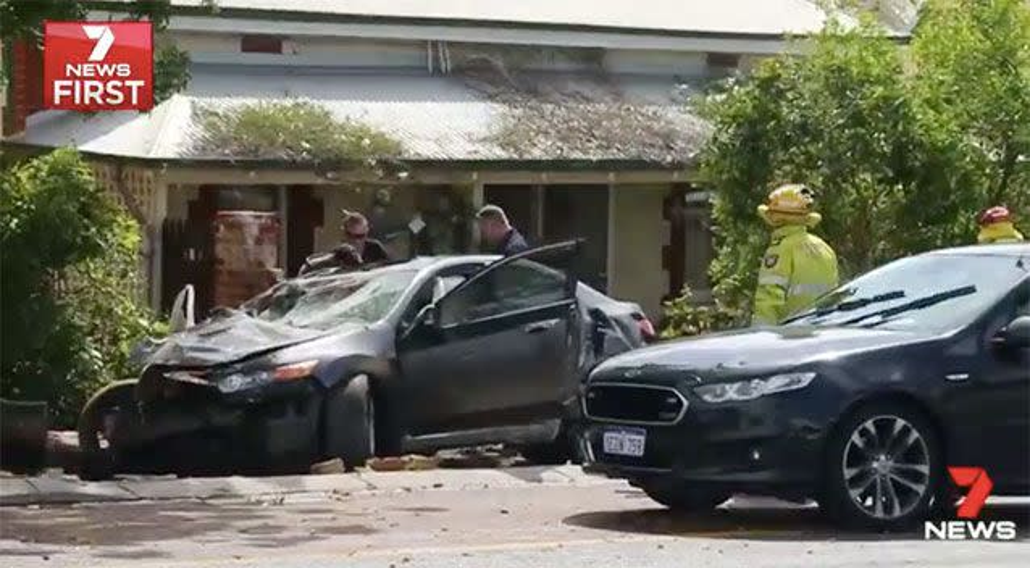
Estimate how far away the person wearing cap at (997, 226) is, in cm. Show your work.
Edge pixels: (976, 236), (1024, 236)
Actual size ~ 32.8 cm
Size in pixels = 1024 - 976 = 48 px
Focal length ~ 2290 px
Depth = focal length * actual size / size in pixels = 2290 * 32.8 / 48 = 1564.8 cm
